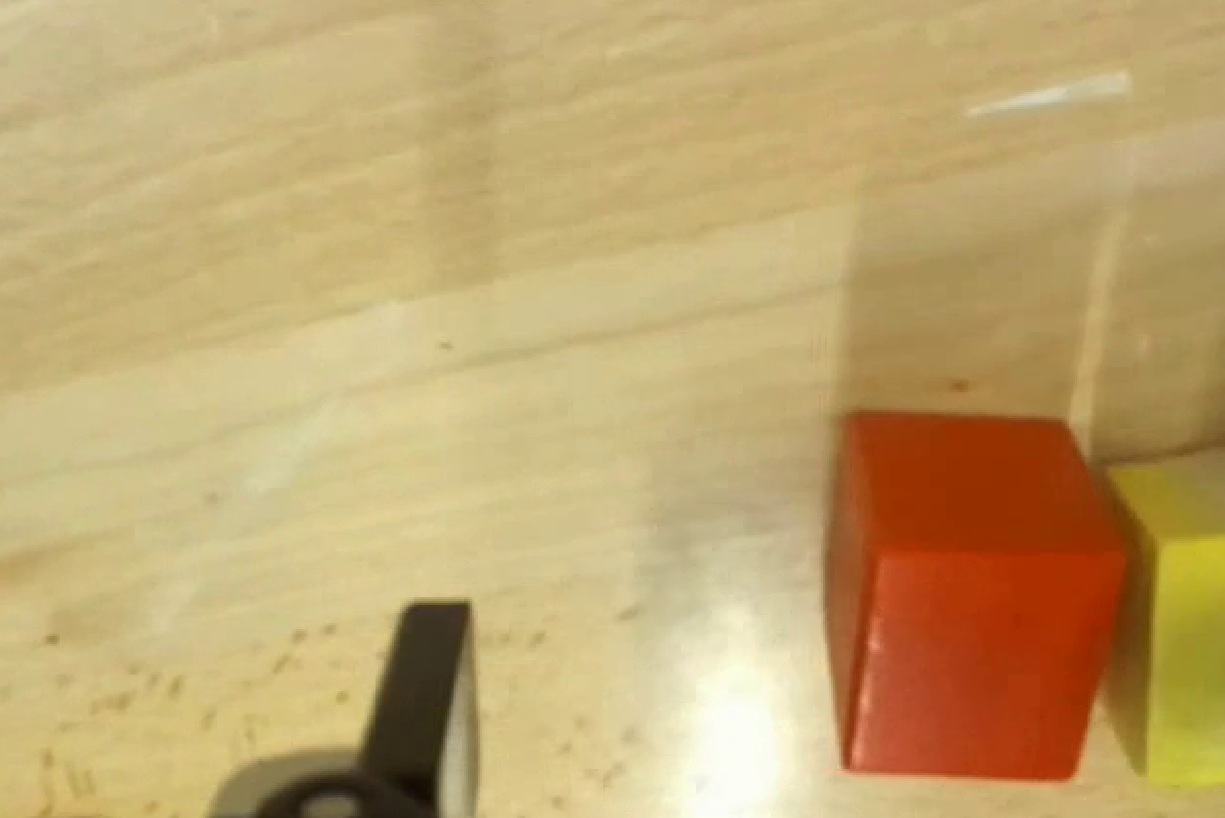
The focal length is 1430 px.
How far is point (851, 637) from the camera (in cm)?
16.0
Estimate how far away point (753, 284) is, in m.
0.171
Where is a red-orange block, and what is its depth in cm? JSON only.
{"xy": [976, 551], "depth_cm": 15.0}
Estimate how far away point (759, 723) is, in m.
0.206
